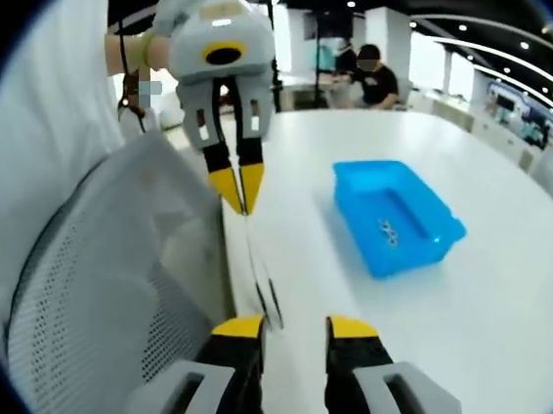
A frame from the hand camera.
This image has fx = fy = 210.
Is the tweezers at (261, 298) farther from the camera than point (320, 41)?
no
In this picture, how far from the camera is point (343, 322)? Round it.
approximately 9 cm
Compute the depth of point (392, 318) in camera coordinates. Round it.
approximately 16 cm
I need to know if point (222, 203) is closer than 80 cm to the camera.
yes
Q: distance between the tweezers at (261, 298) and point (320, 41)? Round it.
approximately 212 cm
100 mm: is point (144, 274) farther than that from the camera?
yes
